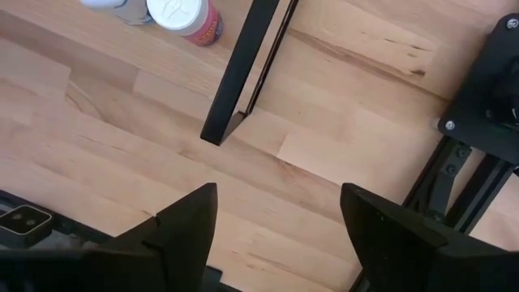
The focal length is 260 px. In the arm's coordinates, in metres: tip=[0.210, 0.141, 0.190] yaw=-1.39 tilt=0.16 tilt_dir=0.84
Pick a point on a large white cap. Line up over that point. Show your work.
Large white cap: pixel (179, 15)
Spot straight below the gripper: (285, 124)
Gap right in the picture ≈ -0.074 m
Gap up in the picture ≈ 0.091 m
Picture right, in the arm's axes = (cos(yaw), sin(yaw)) = (cos(-1.39), sin(-1.39)) = (0.180, -0.984)
Picture up, in the arm's axes = (-sin(yaw), cos(yaw)) = (0.984, 0.180)
Move = gap right · picture right + gap up · picture up = -0.074 · (0.180, -0.984) + 0.091 · (0.984, 0.180) = (0.076, 0.089) m
Target = tip + move = (0.210, 0.141) + (0.076, 0.089) = (0.286, 0.230) m
Length of the move = √(0.076² + 0.089²) = 0.117 m
Lined up already (within 0.02 m)? 0.117 ≥ 0.02, so no
